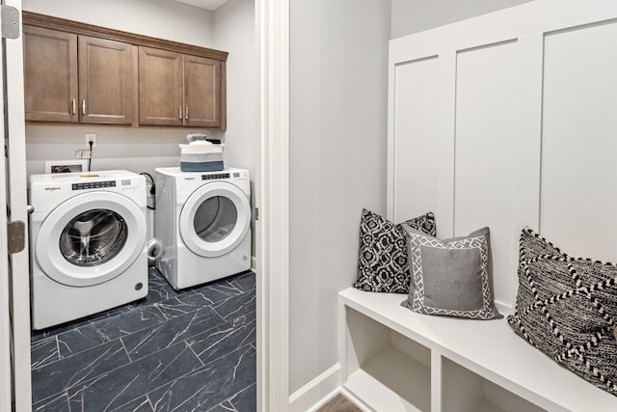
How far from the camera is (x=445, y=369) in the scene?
4.74 feet

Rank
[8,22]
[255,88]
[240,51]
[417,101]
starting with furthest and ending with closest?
[240,51]
[417,101]
[255,88]
[8,22]

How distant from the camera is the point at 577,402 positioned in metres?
1.09

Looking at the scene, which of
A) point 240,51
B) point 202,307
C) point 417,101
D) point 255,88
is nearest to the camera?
point 255,88

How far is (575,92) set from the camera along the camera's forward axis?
1.38 m

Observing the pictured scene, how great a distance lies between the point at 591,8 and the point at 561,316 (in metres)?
1.11

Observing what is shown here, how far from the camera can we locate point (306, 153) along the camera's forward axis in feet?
5.30

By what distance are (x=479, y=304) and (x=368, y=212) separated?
674 millimetres

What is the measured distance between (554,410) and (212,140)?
3138mm

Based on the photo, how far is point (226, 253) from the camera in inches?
127

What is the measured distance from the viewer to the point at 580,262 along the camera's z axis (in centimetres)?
125

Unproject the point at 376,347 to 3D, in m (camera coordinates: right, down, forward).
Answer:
(0.38, 0.80, 2.03)

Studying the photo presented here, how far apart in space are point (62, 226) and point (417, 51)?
2.42 metres

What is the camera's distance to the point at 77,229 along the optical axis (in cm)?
260

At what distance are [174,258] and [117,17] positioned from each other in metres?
2.15

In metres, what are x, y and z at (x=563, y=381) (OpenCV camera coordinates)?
(0.84, 0.58, 1.18)

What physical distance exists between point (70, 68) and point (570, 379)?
3.47 meters

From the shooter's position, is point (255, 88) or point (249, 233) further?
point (249, 233)

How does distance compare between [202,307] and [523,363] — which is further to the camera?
[202,307]

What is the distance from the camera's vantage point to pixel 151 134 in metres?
3.50

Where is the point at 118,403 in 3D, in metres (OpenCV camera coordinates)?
(-0.93, 0.96, 1.75)

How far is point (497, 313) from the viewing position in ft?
5.22
